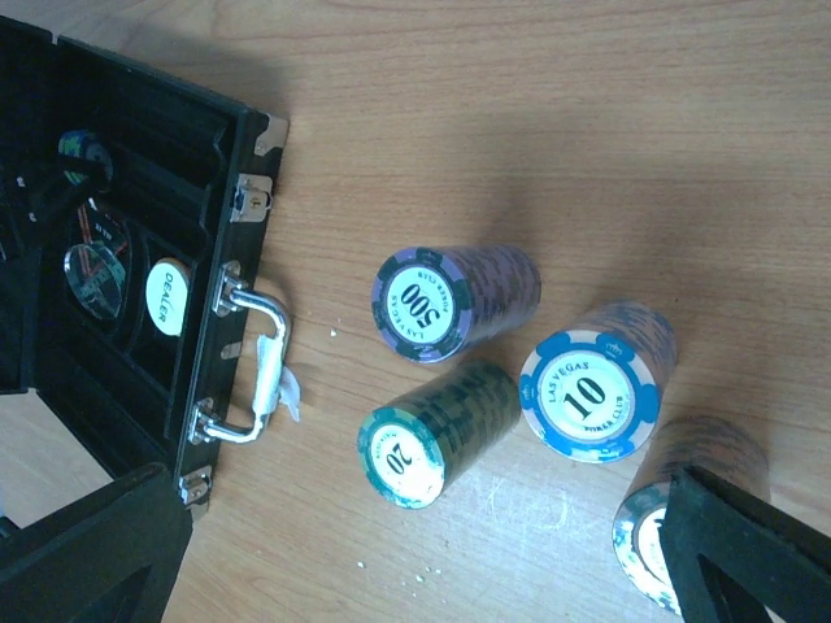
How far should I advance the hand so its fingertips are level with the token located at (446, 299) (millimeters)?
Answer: approximately 82 mm
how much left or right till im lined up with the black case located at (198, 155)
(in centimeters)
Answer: left by 14.1 cm
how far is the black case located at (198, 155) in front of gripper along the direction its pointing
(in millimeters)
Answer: approximately 252 mm
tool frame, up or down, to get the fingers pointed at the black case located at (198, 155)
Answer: up
